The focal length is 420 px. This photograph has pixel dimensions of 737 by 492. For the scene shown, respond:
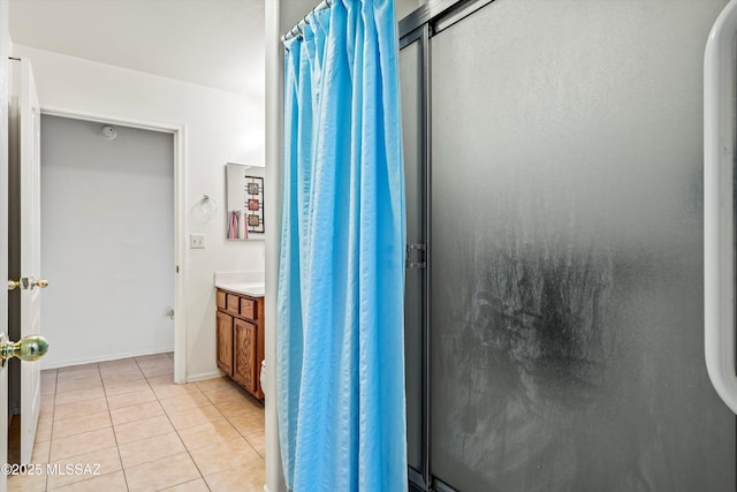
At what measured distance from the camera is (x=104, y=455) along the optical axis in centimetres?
216

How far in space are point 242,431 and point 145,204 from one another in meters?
2.67

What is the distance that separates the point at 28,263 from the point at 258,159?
2020 mm

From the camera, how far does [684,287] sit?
0.75 m

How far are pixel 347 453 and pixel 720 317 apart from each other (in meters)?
1.00

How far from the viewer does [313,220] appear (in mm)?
1333

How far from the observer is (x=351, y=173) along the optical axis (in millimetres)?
1263

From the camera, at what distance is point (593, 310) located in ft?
2.91

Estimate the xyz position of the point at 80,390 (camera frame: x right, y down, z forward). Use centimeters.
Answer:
(-216, 108, 312)

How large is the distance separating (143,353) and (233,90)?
2.67 metres

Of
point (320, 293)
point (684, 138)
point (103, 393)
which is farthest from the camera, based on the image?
point (103, 393)

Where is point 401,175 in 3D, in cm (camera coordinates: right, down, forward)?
(9, -20, 120)

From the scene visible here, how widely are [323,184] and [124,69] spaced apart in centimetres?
276

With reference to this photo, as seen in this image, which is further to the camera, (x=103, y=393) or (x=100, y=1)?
(x=103, y=393)

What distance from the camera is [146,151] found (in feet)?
13.4

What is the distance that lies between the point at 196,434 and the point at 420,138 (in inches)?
83.8

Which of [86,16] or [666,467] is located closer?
[666,467]

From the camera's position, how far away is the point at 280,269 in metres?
1.63

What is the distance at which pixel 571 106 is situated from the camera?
3.03ft

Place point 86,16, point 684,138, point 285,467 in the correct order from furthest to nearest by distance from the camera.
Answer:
point 86,16 > point 285,467 > point 684,138

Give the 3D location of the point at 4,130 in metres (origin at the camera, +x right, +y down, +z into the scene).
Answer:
(-0.69, -0.22, 0.78)

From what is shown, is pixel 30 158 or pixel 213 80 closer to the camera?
pixel 30 158

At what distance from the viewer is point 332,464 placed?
1.28 meters
